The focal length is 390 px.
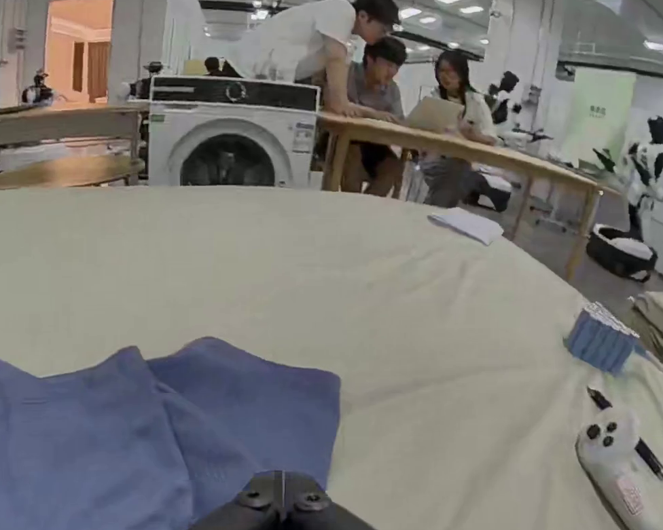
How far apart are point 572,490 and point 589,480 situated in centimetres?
2.9

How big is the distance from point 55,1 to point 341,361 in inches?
274.63

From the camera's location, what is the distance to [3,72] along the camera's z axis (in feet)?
12.30

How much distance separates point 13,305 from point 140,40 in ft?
20.12

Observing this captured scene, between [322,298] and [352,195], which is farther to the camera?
[352,195]

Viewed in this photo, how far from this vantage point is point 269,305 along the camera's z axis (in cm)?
41.5

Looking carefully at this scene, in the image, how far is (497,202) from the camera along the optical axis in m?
3.99

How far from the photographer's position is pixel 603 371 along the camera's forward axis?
42.7cm

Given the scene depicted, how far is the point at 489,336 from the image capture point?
441 mm

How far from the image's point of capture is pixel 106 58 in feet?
15.88

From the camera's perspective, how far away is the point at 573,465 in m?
0.27

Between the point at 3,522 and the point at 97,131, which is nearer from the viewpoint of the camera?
the point at 3,522

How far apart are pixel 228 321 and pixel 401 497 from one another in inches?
9.23

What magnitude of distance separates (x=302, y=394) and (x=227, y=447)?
0.07m

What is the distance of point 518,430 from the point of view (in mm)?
299

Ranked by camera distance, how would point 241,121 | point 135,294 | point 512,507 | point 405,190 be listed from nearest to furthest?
1. point 512,507
2. point 135,294
3. point 241,121
4. point 405,190

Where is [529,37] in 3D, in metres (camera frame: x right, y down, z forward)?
(3.332, -3.773, 5.222)

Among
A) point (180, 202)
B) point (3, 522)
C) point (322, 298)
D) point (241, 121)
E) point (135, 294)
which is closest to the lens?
point (3, 522)

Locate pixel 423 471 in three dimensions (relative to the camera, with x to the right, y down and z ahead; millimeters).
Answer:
(70, 145, 247)

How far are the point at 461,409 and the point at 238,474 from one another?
8.00 inches

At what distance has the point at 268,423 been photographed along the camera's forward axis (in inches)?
9.79

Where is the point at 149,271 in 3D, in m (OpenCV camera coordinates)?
(-0.223, 0.004, 0.441)
